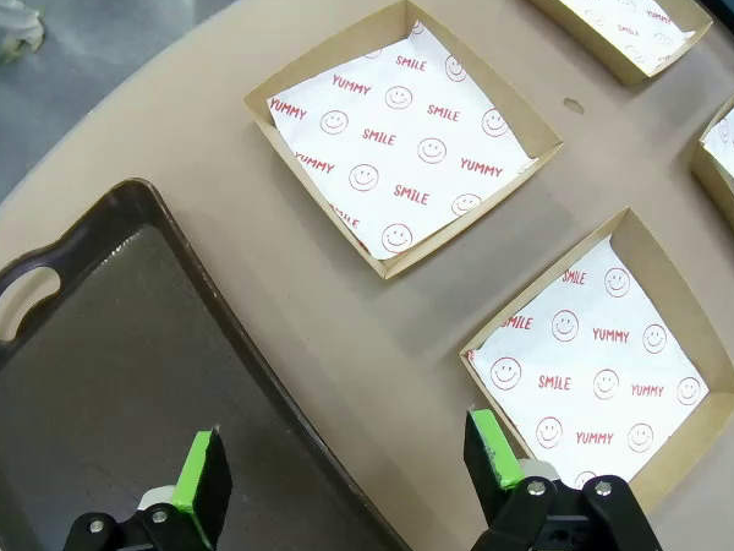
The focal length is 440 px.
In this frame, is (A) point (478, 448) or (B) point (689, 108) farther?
(B) point (689, 108)

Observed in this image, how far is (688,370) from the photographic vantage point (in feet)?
0.754

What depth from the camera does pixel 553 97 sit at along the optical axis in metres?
0.274

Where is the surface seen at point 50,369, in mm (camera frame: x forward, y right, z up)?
(253, -223, -65)

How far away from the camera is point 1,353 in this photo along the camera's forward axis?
0.832 ft

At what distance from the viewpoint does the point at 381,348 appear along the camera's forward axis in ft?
0.816

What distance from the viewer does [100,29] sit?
1114 millimetres

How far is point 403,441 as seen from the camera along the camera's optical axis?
0.238m

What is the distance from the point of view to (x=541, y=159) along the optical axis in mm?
248

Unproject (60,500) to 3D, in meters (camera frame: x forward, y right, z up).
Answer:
(0.234, -0.218, -0.160)

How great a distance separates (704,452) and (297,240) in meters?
0.281

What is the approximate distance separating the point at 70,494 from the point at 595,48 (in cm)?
49.7

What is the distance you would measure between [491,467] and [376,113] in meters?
0.232

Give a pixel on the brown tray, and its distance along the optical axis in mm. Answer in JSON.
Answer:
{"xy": [114, 352], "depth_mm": 253}

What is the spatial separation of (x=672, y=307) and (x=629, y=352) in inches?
1.56

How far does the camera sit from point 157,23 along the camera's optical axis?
108.7 cm

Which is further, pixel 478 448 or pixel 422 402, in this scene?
pixel 422 402

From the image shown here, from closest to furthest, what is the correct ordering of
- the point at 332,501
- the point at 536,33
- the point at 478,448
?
the point at 478,448 → the point at 332,501 → the point at 536,33
